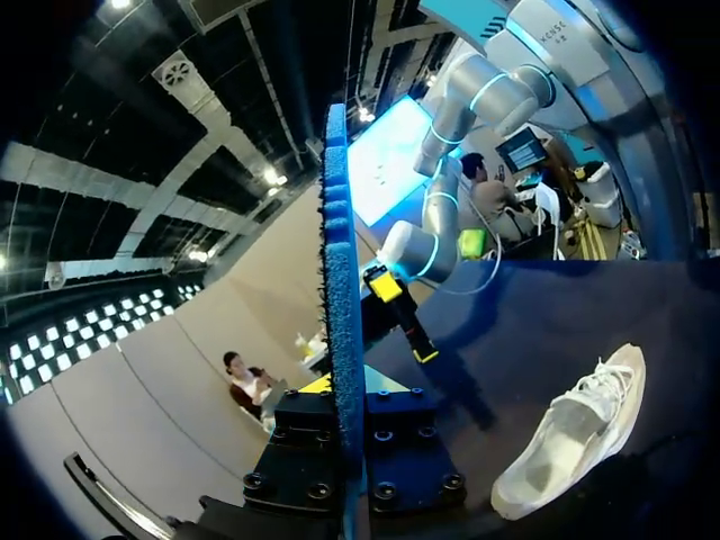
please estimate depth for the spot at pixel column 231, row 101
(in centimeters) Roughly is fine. Estimated at 297 centimeters.
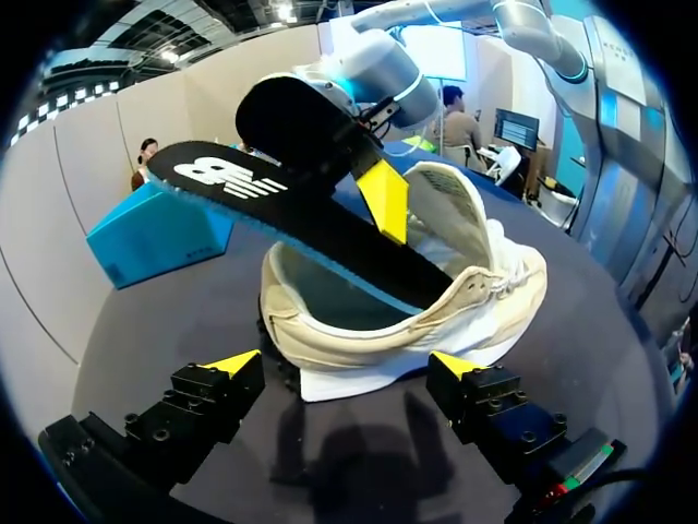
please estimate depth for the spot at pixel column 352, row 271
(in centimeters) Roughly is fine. Estimated at 10 centimeters.
